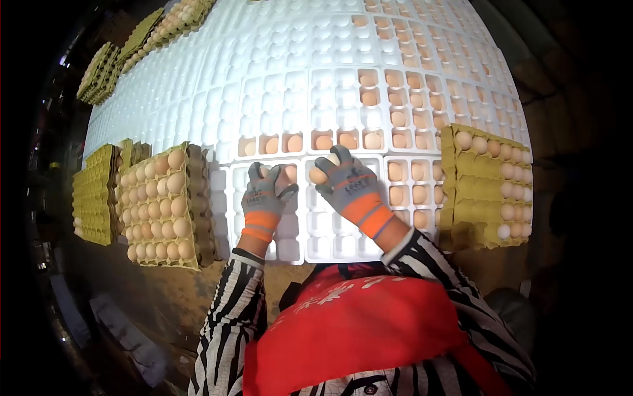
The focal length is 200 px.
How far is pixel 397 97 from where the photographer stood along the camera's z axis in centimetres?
48.1

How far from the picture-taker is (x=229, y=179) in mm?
454

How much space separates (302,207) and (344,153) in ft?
0.55

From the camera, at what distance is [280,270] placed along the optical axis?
4.447 feet

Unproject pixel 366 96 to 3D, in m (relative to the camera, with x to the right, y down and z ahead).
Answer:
(0.077, -0.269, 0.459)

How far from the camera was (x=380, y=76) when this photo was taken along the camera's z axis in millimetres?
437

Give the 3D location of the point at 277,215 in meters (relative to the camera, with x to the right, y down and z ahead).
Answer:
(-0.114, 0.024, 0.385)

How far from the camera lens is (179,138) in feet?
1.53

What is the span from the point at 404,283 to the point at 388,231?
0.09 m

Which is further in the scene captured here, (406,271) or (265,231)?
(265,231)

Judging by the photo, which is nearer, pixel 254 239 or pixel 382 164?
pixel 254 239

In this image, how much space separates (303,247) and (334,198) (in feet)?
0.53

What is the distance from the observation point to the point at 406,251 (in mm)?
307

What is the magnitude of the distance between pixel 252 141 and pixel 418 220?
1.496 feet

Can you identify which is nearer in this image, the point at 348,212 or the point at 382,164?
the point at 348,212

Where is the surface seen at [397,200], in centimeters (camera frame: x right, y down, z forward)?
(15.0, -0.6, 48.4)

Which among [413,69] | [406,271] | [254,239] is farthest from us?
[413,69]

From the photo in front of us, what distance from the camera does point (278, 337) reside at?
0.21 m

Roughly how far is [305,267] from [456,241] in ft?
3.77

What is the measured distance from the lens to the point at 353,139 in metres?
0.48

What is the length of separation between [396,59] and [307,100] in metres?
0.28

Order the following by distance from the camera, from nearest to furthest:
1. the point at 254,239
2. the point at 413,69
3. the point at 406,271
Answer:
the point at 406,271 → the point at 254,239 → the point at 413,69

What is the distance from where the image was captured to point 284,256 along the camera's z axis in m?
0.49
